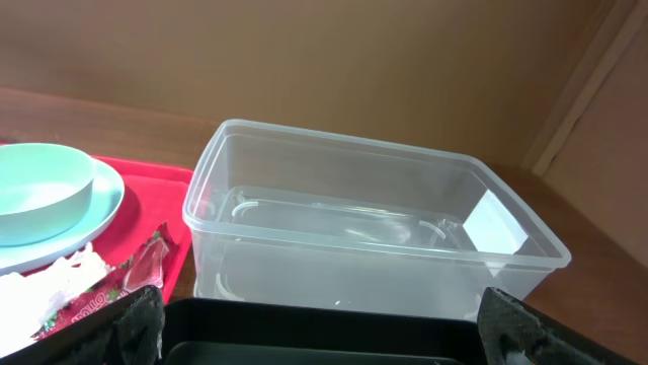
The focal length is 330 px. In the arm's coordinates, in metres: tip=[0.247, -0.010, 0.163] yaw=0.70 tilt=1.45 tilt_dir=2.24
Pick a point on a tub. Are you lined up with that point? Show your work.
Tub: pixel (375, 218)
Going straight down, the gripper lands: below the picture
Offset right in the picture ≈ 0.103 m
Offset up in the picture ≈ 0.275 m
Picture right, in the arm's axes = (cos(yaw), sin(yaw)) = (cos(0.70), sin(0.70)) = (0.765, 0.644)
Picture up, in the arm's axes = (-sin(yaw), cos(yaw)) = (-0.644, 0.765)
Move = offset right × picture right + offset up × picture up = 0.103 × (0.765, 0.644) + 0.275 × (-0.644, 0.765) = (-0.098, 0.277) m
New position = tip + move = (0.247, -0.010) + (-0.098, 0.277) = (0.149, 0.267) m
Length of the move = √((-0.098)² + 0.277²) = 0.294 m
Lined up (within 0.02 m)? 0.294 ≥ 0.02, so no
